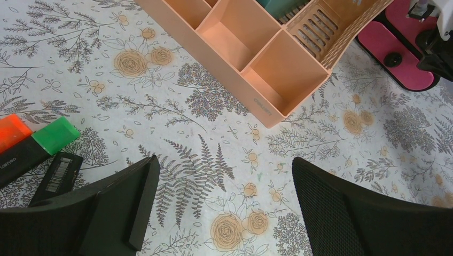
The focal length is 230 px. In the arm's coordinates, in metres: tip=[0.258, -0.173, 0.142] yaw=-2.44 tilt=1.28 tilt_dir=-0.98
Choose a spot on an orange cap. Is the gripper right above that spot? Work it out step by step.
Orange cap: pixel (14, 130)
Going straight down, the gripper lands at: (184, 187)
Offset right in the picture: about -0.164 m
Offset up in the picture: about 0.039 m
Picture right, in the arm's axes = (cos(yaw), sin(yaw)) = (cos(-2.44), sin(-2.44)) = (-0.764, -0.645)
Picture up, in the arm's axes = (-sin(yaw), cos(yaw)) = (0.645, -0.764)
Move = offset right * picture right + offset up * picture up = -0.164 * (-0.764, -0.645) + 0.039 * (0.645, -0.764) = (0.150, 0.076) m
Target = tip + move = (0.258, -0.173) + (0.150, 0.076) = (0.408, -0.097) m
Length of the move = sqrt(0.150^2 + 0.076^2) = 0.168 m
Lined up (within 0.02 m)? 0.168 >= 0.02, so no
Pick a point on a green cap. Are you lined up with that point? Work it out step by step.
Green cap: pixel (59, 133)
Going straight down, the gripper lands at: (184, 187)
Offset right in the picture: about -0.130 m
Offset up in the picture: about 0.042 m
Picture right, in the arm's axes = (cos(yaw), sin(yaw)) = (cos(-2.44), sin(-2.44)) = (-0.764, -0.645)
Picture up, in the arm's axes = (-sin(yaw), cos(yaw)) = (0.645, -0.764)
Move = offset right * picture right + offset up * picture up = -0.130 * (-0.764, -0.645) + 0.042 * (0.645, -0.764) = (0.126, 0.052) m
Target = tip + move = (0.258, -0.173) + (0.126, 0.052) = (0.384, -0.121) m
Length of the move = sqrt(0.126^2 + 0.052^2) = 0.136 m
Lined up (within 0.02 m)? 0.136 >= 0.02, so no
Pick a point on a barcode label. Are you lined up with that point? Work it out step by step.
Barcode label: pixel (55, 181)
Going straight down, the gripper lands at: (184, 187)
Offset right in the picture: about -0.122 m
Offset up in the picture: about -0.005 m (as if seen from straight overhead; perspective puts the point's pixel above the landing spot)
Picture right, in the arm's axes = (cos(yaw), sin(yaw)) = (cos(-2.44), sin(-2.44)) = (-0.764, -0.645)
Picture up, in the arm's axes = (-sin(yaw), cos(yaw)) = (0.645, -0.764)
Move = offset right * picture right + offset up * picture up = -0.122 * (-0.764, -0.645) + (-0.005) * (0.645, -0.764) = (0.090, 0.083) m
Target = tip + move = (0.258, -0.173) + (0.090, 0.083) = (0.348, -0.090) m
Length of the move = sqrt(0.090^2 + 0.083^2) = 0.122 m
Lined up (within 0.02 m)? 0.122 >= 0.02, so no
